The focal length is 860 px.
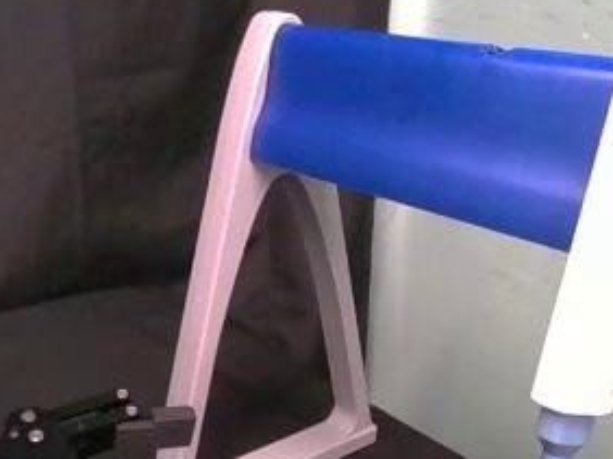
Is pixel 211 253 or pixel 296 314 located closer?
pixel 211 253

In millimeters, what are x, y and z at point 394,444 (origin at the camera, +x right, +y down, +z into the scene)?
(60, 147, 580)

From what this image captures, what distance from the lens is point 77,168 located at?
2.494 ft

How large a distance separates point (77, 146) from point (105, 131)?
2.9 cm

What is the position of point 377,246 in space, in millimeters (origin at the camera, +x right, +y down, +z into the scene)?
(82, 22, 1016)

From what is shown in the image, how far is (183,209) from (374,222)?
0.26m

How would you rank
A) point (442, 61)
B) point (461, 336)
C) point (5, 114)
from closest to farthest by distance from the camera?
point (442, 61) → point (5, 114) → point (461, 336)

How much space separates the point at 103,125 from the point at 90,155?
3.0 cm

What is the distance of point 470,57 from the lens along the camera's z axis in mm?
354

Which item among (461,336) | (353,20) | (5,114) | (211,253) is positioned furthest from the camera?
(461,336)

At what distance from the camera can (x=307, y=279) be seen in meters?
0.91

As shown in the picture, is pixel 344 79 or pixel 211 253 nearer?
pixel 344 79

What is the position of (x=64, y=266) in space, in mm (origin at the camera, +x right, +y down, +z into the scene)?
(-224, 34, 781)

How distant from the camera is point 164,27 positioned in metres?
0.77

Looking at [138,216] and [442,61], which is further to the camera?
[138,216]

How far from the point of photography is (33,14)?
27.50 inches

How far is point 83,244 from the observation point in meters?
0.79

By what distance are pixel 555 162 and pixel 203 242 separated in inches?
8.01

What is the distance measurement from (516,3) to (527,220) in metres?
0.54

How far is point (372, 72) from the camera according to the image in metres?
0.39

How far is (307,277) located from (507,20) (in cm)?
31.9

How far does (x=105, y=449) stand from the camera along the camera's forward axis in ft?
1.17

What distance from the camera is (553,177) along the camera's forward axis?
0.32 metres
